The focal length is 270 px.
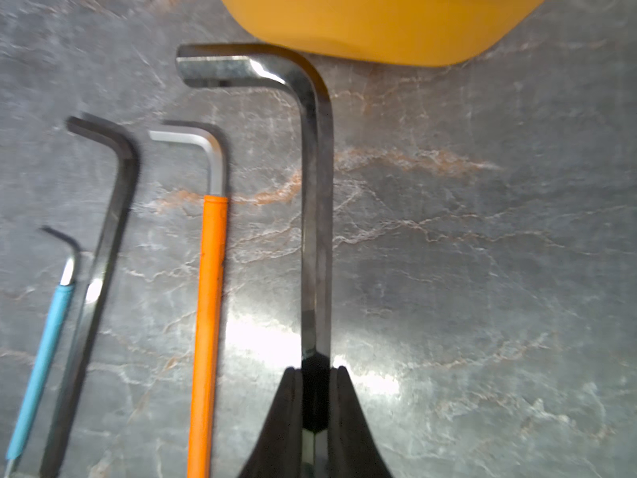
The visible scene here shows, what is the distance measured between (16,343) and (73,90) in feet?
0.47

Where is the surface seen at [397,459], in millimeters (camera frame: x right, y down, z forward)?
(42, 110, 147)

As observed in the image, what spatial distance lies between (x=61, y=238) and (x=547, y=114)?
261mm

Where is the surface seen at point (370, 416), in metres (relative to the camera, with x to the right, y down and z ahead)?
(0.028, 0.088, 0.146)

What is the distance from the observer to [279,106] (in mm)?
136

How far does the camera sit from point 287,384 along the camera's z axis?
8.3 centimetres

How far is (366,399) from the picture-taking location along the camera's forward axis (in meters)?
0.14

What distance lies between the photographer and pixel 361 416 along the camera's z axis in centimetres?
7.3

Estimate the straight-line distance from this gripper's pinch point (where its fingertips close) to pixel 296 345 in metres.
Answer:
0.05

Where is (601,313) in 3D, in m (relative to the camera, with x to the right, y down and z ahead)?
(0.138, 0.034, 0.137)

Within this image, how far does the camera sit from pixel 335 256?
140 millimetres

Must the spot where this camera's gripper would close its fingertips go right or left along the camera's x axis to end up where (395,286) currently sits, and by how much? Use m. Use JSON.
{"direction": "right", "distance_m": 0.042}

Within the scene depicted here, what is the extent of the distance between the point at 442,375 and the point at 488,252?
0.207 feet

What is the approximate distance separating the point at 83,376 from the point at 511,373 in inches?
9.30

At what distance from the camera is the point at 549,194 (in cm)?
13.3

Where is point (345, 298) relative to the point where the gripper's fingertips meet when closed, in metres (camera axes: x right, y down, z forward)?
(0.017, -0.020, 0.046)

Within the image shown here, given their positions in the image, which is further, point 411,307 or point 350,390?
point 411,307

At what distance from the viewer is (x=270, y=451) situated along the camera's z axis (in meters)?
0.06

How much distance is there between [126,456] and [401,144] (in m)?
0.23

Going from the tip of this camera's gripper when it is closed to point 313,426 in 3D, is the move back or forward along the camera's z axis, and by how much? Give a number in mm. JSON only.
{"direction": "back", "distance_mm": 18}

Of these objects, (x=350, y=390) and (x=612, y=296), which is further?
(x=612, y=296)

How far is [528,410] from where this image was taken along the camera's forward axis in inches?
5.59

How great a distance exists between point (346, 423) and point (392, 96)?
0.13 meters

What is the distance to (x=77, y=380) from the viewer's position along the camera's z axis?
0.492ft
